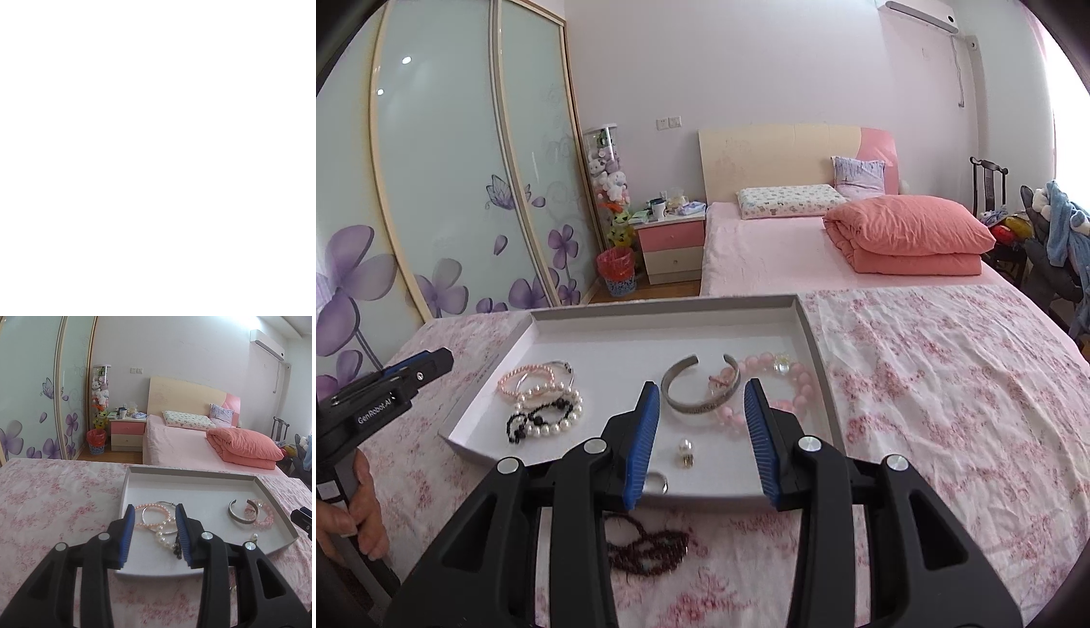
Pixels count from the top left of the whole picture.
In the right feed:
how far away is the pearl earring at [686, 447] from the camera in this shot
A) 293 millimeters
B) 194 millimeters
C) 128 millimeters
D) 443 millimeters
B
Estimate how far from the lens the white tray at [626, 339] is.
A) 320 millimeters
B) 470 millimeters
A
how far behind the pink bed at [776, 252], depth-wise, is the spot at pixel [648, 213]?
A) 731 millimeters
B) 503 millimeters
A
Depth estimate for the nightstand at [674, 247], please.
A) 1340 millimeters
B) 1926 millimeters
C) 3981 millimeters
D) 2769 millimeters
B
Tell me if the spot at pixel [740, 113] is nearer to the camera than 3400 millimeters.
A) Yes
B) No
A
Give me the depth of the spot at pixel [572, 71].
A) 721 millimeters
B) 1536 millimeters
B
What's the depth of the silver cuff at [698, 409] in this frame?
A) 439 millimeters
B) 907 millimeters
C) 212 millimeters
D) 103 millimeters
C
